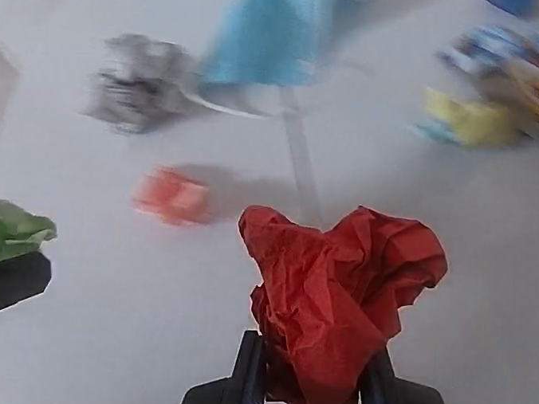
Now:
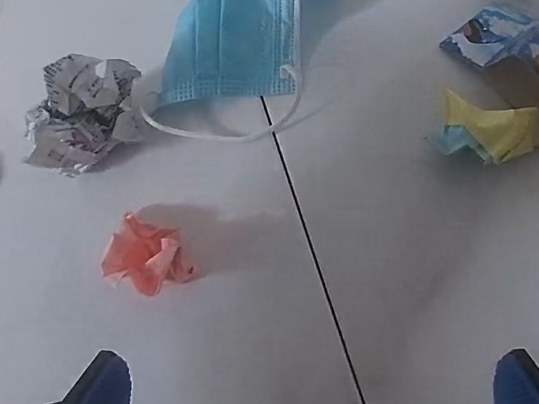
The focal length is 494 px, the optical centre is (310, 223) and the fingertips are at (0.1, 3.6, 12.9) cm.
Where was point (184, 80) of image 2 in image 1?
[222, 66]
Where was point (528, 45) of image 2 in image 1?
[509, 58]
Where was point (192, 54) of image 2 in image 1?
[231, 46]
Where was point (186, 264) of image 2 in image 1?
[207, 210]
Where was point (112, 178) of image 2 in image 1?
[155, 138]
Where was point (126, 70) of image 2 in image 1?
[175, 52]
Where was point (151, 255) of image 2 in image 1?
[176, 195]
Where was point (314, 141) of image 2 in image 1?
[325, 124]
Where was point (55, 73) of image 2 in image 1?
[114, 46]
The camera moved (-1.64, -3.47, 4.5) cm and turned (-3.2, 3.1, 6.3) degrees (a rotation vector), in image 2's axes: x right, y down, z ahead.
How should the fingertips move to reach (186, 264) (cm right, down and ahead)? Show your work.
Same point in image 1: (207, 210)
Lens distortion: small
Without the rotation = (207, 210) rotated by (3.2, -3.1, -6.3) degrees = (176, 195)
Parallax in y = 195 - 264 = -69 px
Pixels from centre = 195 - 223 = -28 px
Depth = (focal length * move down - pixels from centre * move ahead) / parallax = (494 * (-3.47) - (-28) * 4.5) / (-69) = (-1714.18 - (-126)) / (-69) = -1588.18 / (-69) = 23.0 cm
Right of the camera: about -5.9 cm
Down from the camera: about 2.0 cm
Offset = (right, down, depth) - fingertips = (-5.9, 2.0, 23.0) - (0.1, 3.6, 12.9) = (-6.0, -1.6, 10.1) cm
Between the fingers? no
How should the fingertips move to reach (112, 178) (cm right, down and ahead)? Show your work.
Same point in image 1: (155, 138)
Lens distortion: large, but it has little effect on this depth
Without the rotation = (155, 138) rotated by (3.2, -3.1, -6.3) degrees = (113, 127)
Parallax in y = 127 - 178 = -51 px
Pixels from centre = 127 - 223 = -96 px
Depth = (focal length * move down - pixels from centre * move ahead) / parallax = (494 * (-3.47) - (-96) * 4.5) / (-51) = (-1714.18 - (-432)) / (-51) = -1282.18 / (-51) = 25.1 cm
Right of the camera: about -10.7 cm
Down from the camera: about -2.4 cm
Offset = (right, down, depth) - fingertips = (-10.7, -2.4, 25.1) - (0.1, 3.6, 12.9) = (-10.8, -6.0, 12.2) cm
Between the fingers? no
